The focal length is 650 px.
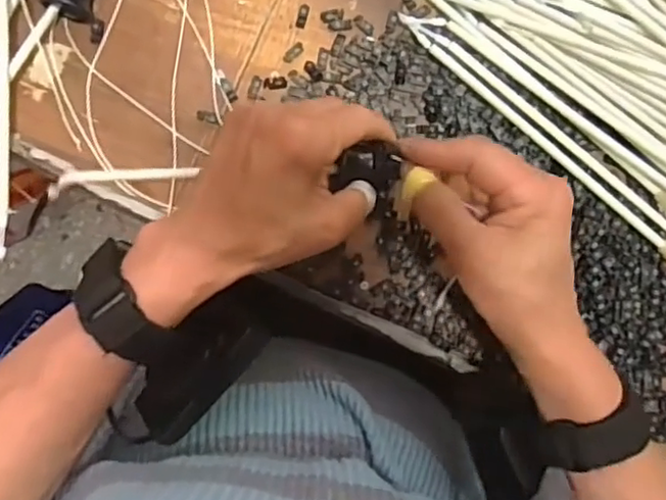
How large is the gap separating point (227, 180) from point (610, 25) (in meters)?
0.25

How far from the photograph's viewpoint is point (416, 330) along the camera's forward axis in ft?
1.38

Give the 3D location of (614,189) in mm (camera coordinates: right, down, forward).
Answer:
(184, -41, 411)

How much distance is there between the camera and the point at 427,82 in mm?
405

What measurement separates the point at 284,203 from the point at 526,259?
116mm

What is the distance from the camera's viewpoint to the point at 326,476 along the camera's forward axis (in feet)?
1.04

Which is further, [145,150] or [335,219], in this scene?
[145,150]

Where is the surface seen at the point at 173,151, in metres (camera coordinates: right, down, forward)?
(-0.097, -0.063, 0.403)

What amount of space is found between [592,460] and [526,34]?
0.25 meters

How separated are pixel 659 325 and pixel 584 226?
8.0cm

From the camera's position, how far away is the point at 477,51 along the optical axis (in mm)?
401

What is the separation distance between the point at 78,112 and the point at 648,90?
13.92 inches

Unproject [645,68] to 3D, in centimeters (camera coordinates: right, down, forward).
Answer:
(19.4, -11.3, 38.1)

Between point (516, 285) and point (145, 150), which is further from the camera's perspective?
point (145, 150)

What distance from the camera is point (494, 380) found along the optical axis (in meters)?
0.36

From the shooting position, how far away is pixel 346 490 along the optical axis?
303 millimetres

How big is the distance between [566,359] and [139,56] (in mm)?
302

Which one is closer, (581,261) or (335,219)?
(335,219)

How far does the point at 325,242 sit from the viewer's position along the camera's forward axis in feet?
1.04

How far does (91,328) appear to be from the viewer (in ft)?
0.98

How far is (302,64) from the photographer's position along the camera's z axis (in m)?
0.40
